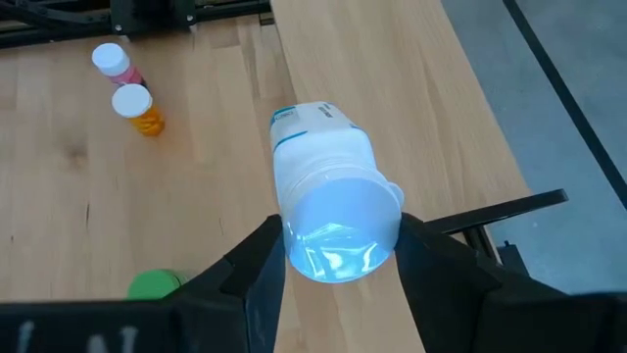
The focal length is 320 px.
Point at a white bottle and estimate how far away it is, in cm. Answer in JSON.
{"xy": [340, 202], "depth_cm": 8.4}
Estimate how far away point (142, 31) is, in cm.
48.1
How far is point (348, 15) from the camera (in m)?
0.35
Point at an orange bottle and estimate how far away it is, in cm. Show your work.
Location: (131, 101)
Endpoints: (129, 120), (151, 98)
Size in pixels = √((151 - 129)² + (120 - 98)²) = 31 px
Real size ≈ 3.9 cm
Distance = focal length × real size / size in pixels = 320 × 3.9 / 31 = 40.3 cm
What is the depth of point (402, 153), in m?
0.29
